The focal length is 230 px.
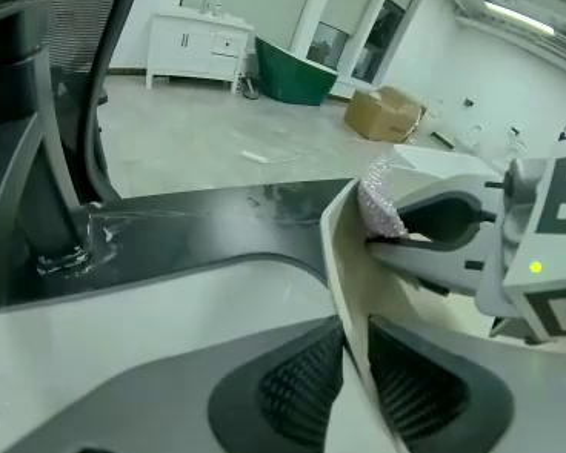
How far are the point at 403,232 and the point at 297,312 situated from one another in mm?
125

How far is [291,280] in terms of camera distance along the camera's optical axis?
235mm

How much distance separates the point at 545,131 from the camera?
77.62 inches

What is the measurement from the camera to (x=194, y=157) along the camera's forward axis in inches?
60.59

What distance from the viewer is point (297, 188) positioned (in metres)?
0.308

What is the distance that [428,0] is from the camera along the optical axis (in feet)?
7.454

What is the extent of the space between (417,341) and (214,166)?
1.593 m

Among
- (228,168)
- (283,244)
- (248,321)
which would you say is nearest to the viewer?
(248,321)

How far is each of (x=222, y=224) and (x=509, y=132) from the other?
15.572 feet

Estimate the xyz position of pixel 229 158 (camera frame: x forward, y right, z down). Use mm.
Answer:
(1617, -379, -459)

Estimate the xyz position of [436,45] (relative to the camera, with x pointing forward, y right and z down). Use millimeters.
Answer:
(2982, 2696, -3519)

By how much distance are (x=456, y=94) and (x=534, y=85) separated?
152.5 cm

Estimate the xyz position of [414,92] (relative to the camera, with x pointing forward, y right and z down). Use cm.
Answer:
(377.3, 257.4, -279.7)

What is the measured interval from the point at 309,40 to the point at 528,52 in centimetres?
373.9

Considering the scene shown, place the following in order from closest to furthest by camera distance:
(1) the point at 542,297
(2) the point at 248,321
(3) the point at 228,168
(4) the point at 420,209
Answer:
(1) the point at 542,297
(4) the point at 420,209
(2) the point at 248,321
(3) the point at 228,168

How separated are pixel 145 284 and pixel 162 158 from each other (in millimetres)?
1500

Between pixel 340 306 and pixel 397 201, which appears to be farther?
pixel 397 201

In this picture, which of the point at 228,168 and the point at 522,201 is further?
the point at 228,168

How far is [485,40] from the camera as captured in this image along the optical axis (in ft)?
7.733

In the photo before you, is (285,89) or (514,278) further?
(285,89)

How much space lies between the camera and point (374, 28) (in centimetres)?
277.6

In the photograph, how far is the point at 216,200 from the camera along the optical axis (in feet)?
0.862

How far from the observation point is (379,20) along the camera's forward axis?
8.766 feet
